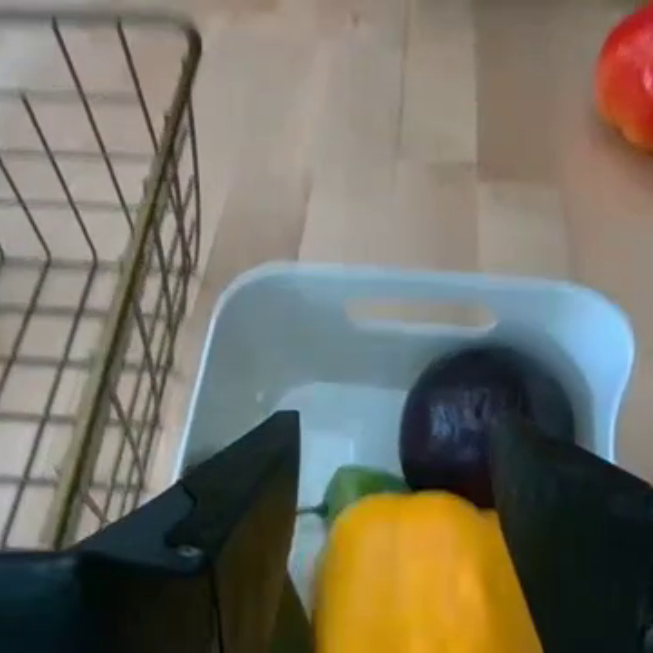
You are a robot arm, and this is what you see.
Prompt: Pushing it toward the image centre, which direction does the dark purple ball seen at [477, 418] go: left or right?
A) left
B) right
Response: A) left

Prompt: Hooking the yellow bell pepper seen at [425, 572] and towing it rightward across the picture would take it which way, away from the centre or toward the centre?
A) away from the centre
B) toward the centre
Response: A) away from the centre

